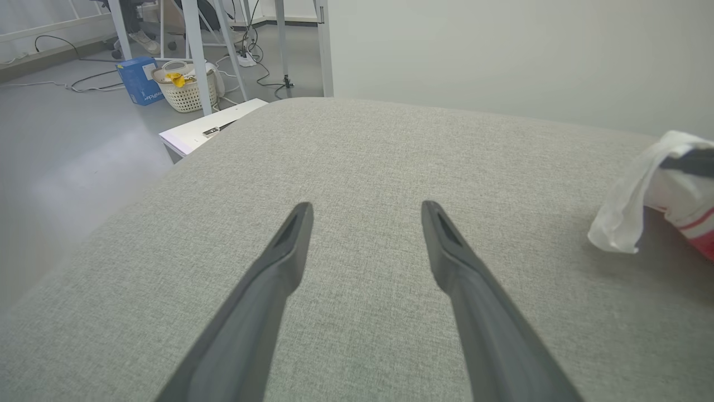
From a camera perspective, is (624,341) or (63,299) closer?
(624,341)

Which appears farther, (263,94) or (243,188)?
(263,94)

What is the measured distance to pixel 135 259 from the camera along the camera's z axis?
0.196m

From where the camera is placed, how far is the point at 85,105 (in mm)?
1242

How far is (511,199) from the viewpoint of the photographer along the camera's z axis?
0.736ft

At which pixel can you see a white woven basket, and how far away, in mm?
[187,96], 1084 mm

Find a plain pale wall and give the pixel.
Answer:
[501, 49]

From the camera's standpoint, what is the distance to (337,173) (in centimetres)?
25.9

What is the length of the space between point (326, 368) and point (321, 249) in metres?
0.075

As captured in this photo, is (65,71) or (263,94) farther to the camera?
(65,71)

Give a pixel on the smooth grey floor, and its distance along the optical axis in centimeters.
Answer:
(67,145), 97.2 centimeters

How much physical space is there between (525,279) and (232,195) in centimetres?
23.7

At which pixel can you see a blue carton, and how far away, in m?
(136,84), 1.153 m

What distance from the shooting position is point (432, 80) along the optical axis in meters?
0.577

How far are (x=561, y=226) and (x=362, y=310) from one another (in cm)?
16.2

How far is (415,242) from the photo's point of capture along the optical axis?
0.196m

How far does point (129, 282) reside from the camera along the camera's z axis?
0.182m

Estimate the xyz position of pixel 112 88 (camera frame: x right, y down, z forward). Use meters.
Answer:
(-1.305, -0.551, 1.403)

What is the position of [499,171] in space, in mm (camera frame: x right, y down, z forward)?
(134, -19, 254)

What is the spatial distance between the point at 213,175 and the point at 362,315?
20.6 cm

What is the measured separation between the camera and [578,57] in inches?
18.15
